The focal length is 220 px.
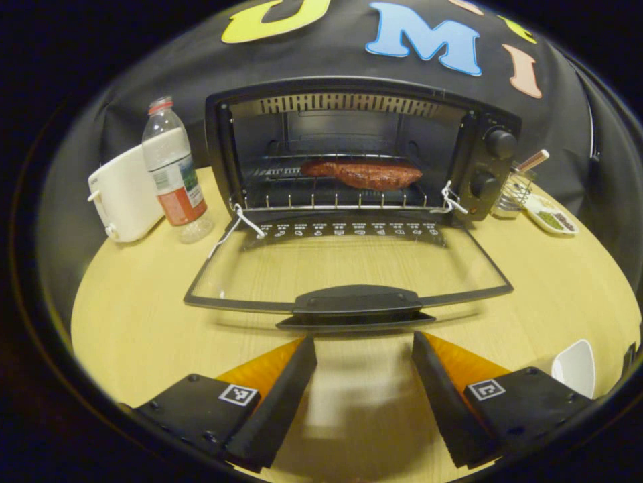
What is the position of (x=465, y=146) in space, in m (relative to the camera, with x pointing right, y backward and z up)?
(0.141, -0.162, 0.114)

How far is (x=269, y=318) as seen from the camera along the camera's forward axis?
17.2 cm

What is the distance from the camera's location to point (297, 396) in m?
0.091

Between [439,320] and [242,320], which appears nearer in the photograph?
[439,320]

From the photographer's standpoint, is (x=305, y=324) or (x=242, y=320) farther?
(x=242, y=320)

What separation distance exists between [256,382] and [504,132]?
30.9cm

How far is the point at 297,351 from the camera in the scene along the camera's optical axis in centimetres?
11.9

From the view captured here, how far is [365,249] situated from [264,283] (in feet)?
0.358

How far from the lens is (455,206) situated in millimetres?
200

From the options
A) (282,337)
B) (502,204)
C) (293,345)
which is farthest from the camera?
(502,204)

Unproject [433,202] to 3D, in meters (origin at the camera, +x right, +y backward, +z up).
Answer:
(0.128, -0.222, 0.053)

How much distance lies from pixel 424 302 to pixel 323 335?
8.4 cm

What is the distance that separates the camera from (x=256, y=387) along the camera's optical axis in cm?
7.9

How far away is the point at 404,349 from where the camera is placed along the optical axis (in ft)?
0.449

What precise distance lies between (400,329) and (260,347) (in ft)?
0.381

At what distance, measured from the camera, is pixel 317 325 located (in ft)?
0.453

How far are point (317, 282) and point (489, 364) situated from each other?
0.510 ft

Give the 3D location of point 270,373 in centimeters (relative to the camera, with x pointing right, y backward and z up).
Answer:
(-3.1, -9.4, -8.0)

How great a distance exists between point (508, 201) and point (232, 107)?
1.375 feet

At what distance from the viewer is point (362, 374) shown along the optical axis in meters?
0.125

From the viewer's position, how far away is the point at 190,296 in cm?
15.0

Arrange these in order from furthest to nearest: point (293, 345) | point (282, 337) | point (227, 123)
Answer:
point (227, 123) > point (282, 337) > point (293, 345)
